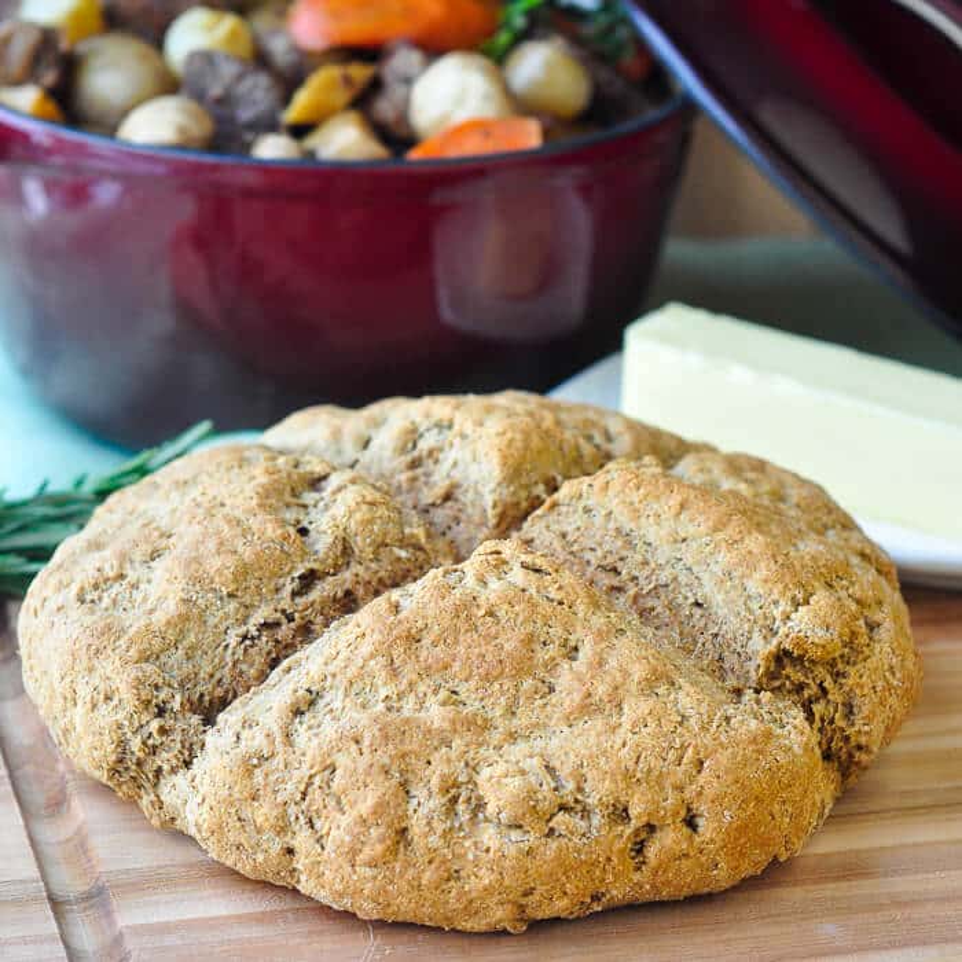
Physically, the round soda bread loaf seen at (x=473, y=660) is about 8.3 inches in length.
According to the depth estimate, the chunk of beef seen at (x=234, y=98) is 26.4 inches from the camera.
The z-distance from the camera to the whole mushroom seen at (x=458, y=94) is 26.4 inches.
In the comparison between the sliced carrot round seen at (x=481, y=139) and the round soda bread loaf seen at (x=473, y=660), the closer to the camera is the round soda bread loaf.
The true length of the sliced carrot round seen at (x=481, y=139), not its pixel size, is 1.7 inches.
